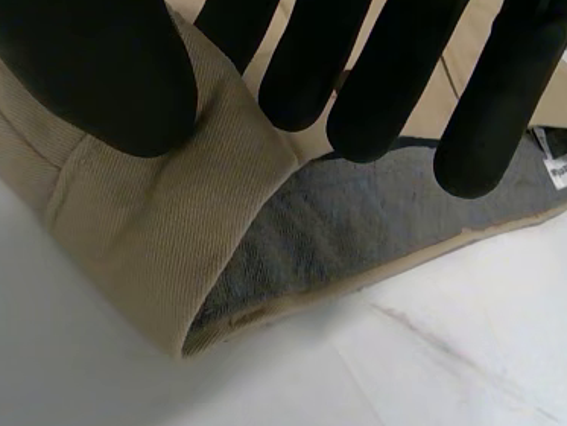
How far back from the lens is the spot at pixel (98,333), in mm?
The depth is 127mm.
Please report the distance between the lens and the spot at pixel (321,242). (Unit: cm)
About 17.9cm from the camera.
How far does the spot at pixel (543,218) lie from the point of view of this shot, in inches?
11.3in or so.
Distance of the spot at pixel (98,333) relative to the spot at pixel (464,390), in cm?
I'd say 11.2cm.
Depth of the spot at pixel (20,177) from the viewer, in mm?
Roughly 134mm.
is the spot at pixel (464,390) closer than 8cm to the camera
no
